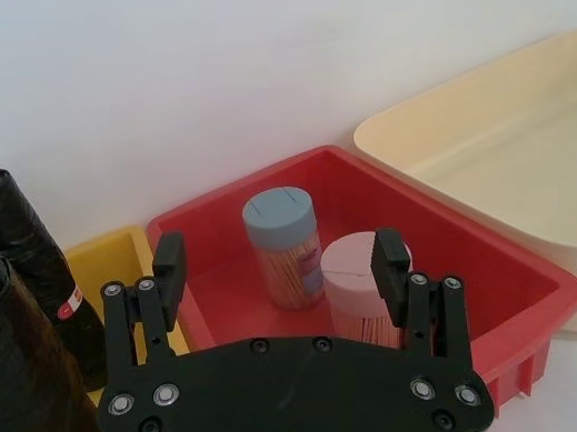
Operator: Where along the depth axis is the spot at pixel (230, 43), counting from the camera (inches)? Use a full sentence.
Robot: The spot at pixel (230, 43) has a depth from the camera of 13.9 inches.
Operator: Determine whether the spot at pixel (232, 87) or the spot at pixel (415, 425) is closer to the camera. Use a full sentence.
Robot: Out of the spot at pixel (232, 87) and the spot at pixel (415, 425), closest to the camera is the spot at pixel (415, 425).
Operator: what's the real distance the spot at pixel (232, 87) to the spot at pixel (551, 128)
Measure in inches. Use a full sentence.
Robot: The vector from the spot at pixel (232, 87) to the spot at pixel (551, 128) has a length of 14.1 inches.
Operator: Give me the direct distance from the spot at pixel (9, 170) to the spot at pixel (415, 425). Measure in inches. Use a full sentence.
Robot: The spot at pixel (415, 425) lies at a distance from the spot at pixel (9, 170) of about 12.6 inches.
